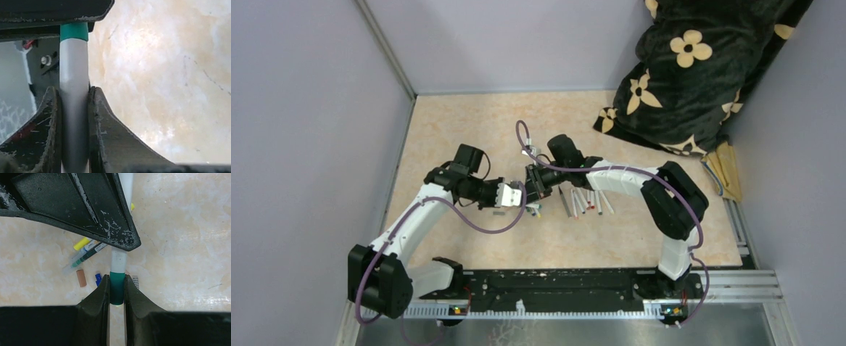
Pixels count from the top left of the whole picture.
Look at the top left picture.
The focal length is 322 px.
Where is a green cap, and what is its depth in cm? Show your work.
Pixel: (74, 31)
Edge pixels: (59, 32), (87, 31)
Span in the image = sqrt((87 - 59)^2 + (32 - 31)^2) = 28 px
True span: about 1.2 cm
Distance = focal length * true span / span in the image = 322 * 1.2 / 28 = 13.8 cm
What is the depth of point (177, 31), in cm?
24.9
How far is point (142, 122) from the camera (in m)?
0.283
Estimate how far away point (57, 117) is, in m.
0.108
